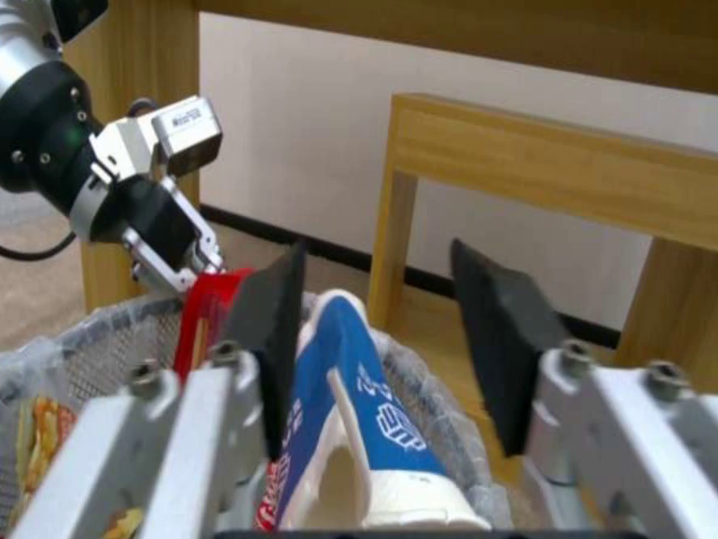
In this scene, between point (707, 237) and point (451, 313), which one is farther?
point (451, 313)

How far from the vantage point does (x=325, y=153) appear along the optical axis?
53.33 inches

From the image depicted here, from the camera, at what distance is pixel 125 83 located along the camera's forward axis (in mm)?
851

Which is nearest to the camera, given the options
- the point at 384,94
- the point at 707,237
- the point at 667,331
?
the point at 707,237

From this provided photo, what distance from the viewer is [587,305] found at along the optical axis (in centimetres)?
122.8

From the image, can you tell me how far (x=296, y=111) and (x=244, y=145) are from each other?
23.2 centimetres

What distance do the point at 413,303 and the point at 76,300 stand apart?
87.1 cm

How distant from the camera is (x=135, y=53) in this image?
34.01 inches

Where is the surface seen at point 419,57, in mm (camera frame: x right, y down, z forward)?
(182, -482, 1195)

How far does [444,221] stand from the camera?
1.291 m

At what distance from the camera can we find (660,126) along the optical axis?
1066mm

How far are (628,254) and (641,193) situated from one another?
0.688 m

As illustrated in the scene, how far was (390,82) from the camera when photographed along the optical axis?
1.234 meters

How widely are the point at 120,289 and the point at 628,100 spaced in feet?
4.496

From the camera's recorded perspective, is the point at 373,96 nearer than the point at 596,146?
No

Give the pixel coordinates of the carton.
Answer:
(358, 404)

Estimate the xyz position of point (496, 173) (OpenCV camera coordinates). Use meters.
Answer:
(0.223, -0.117, 0.645)

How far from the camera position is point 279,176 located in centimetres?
142.6
